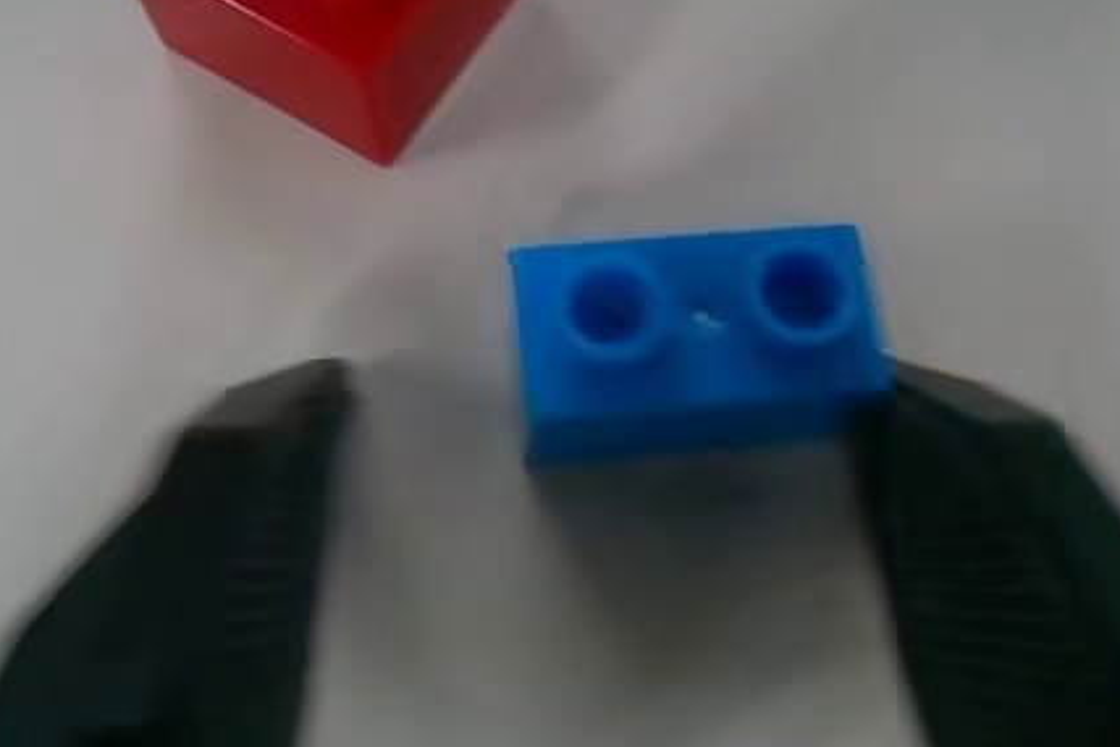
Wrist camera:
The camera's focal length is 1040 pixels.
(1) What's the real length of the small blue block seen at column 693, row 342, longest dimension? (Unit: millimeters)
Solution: 33mm
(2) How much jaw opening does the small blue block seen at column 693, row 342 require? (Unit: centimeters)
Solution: 2.1cm
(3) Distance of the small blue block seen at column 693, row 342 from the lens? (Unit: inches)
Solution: 3.7in
